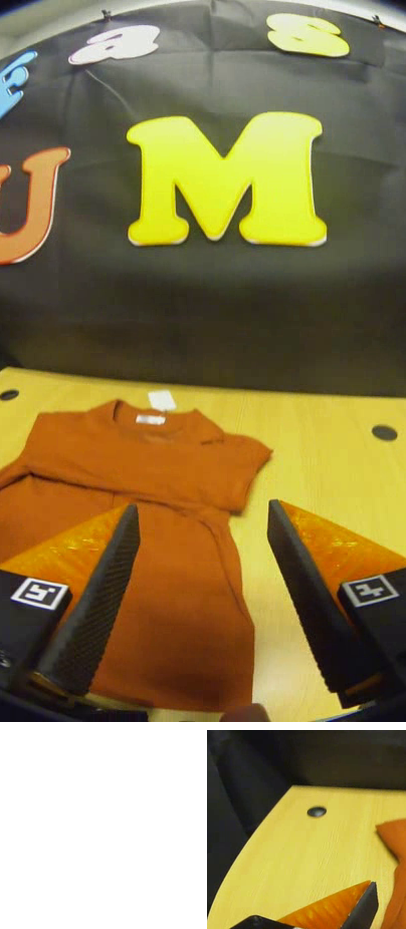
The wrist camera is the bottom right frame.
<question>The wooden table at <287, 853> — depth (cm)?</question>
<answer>48.1</answer>
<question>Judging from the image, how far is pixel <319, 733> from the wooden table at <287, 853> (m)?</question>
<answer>0.337</answer>
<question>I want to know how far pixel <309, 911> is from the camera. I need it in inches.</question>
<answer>4.8</answer>
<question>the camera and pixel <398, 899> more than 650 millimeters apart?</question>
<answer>No</answer>
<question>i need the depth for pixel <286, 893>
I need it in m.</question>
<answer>0.388</answer>
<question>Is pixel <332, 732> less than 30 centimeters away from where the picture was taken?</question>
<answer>No</answer>
